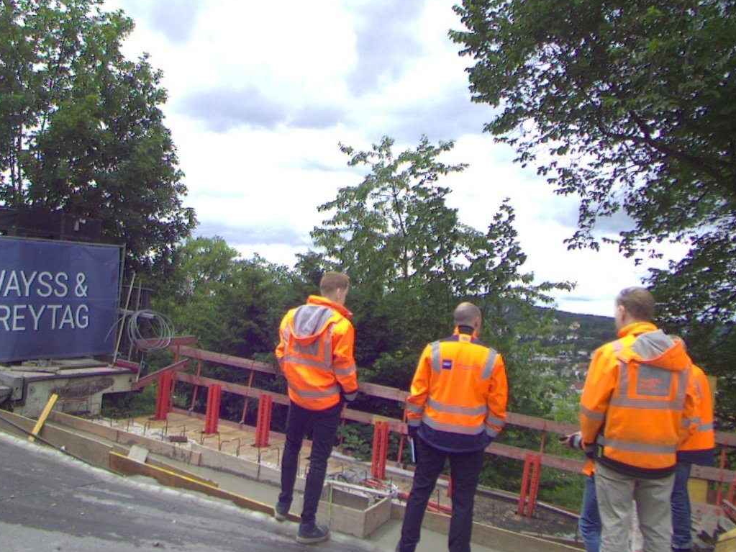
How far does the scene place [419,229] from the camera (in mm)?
14639

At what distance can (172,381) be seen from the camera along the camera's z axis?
11.8 m

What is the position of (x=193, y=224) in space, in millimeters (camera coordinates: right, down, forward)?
(-3997, -1126, 15827)

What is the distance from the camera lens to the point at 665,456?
172 inches

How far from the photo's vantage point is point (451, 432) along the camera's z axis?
457 centimetres

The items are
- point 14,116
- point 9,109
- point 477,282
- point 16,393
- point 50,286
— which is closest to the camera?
point 16,393

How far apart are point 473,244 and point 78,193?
8724 mm

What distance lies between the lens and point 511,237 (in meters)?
11.6

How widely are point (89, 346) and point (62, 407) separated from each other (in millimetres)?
1387

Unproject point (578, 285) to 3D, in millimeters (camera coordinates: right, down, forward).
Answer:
(4061, 194, 14816)

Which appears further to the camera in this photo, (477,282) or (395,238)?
(395,238)

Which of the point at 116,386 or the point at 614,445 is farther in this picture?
the point at 116,386

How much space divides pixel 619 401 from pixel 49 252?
8697 mm

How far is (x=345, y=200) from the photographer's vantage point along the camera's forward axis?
14581mm

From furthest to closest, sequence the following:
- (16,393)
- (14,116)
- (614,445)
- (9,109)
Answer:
(14,116)
(9,109)
(16,393)
(614,445)

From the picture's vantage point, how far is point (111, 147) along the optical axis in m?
16.6

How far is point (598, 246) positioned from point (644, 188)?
3.92ft

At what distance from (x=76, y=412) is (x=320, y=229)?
7932mm

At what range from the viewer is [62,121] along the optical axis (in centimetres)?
1351

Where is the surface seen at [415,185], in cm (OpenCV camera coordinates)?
(89, -174, 1465)

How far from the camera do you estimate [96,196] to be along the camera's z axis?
14795 mm

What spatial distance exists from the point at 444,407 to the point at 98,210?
12420mm

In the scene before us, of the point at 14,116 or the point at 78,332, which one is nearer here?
the point at 78,332
